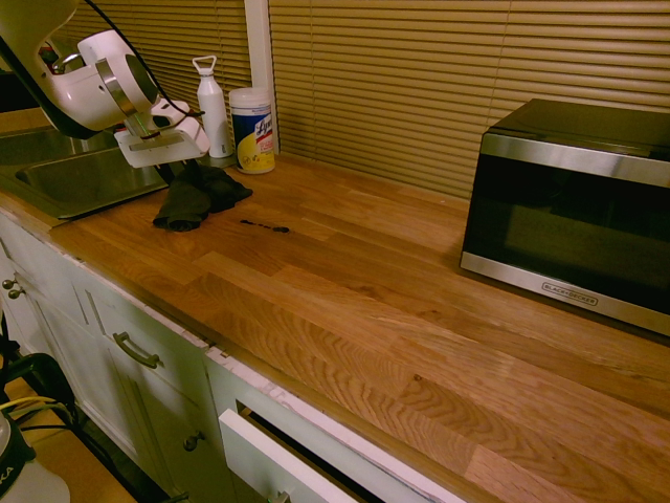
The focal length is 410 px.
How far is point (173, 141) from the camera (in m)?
0.83
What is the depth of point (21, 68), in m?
0.56
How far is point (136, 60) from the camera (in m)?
0.68
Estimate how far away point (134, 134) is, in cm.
80.7
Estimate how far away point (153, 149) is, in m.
0.85
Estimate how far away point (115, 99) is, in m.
0.67
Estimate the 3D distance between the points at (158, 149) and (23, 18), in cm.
36.8
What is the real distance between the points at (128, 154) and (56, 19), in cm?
39.7
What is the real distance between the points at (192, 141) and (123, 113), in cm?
13.9
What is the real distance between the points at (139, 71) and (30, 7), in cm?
20.4
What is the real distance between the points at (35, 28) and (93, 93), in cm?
15.6
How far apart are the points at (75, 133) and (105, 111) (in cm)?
6.1
